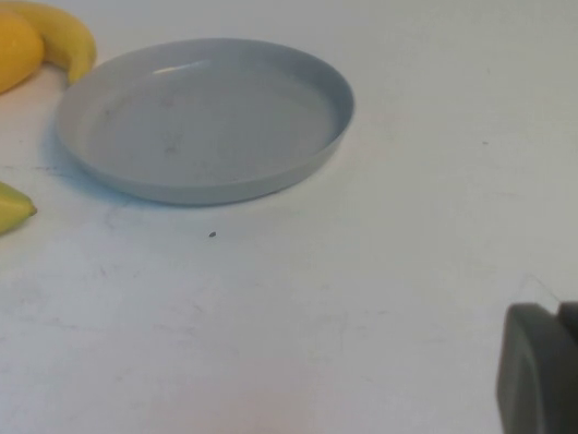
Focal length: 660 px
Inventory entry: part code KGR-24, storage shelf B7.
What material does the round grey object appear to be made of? Plastic, it appears
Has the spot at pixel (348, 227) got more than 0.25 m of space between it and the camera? yes
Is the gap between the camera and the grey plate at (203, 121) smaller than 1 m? yes
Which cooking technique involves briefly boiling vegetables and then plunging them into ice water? Blanching
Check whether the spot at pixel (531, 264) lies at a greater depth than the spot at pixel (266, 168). no
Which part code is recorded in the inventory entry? The recorded part code is KGR-24.
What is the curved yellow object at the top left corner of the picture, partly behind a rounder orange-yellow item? A banana
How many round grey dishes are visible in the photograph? One
